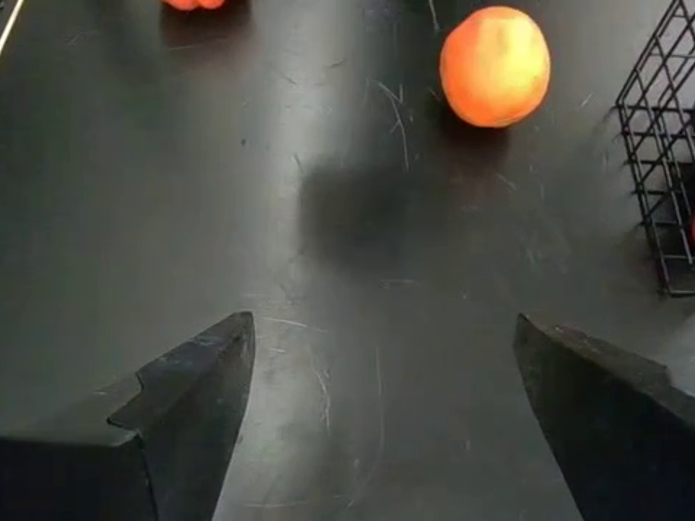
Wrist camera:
How far is the point at x=569, y=152 from me, looking through this camera?
A. 35 centimetres
B. 18 centimetres
Answer:
A
What distance is there between the point at x=532, y=255 and the point at x=536, y=436?
A. 11 centimetres
B. 19 centimetres
Answer:
A
Find the distance between the point at x=532, y=255 and the camera.
A. 19 centimetres
B. 31 centimetres
Answer:
B
Would you say the point at x=230, y=68 is behind the point at x=536, y=436, depth-wise, from the camera's view?
A. Yes
B. No
Answer:
A
How far is the point at x=271, y=159 from where the picture was taken?
A. 33 centimetres
B. 16 centimetres
Answer:
A
Identify the one closer to the camera: the point at x=125, y=245 or the point at x=553, y=39.
A. the point at x=553, y=39
B. the point at x=125, y=245
Answer:
B
